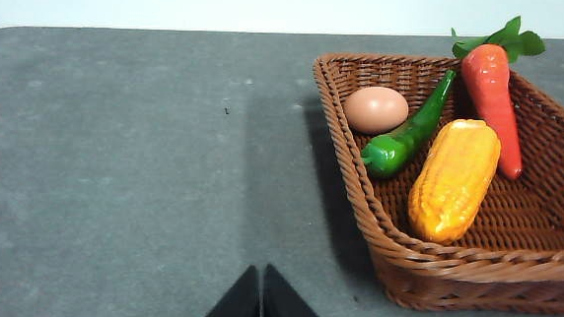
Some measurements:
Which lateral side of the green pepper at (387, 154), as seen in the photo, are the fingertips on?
left
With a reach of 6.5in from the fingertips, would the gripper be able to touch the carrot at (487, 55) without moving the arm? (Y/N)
N
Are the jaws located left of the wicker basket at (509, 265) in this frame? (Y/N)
Y
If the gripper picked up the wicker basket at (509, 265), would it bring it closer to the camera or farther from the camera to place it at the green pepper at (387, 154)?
farther
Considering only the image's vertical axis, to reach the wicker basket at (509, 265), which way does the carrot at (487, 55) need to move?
down
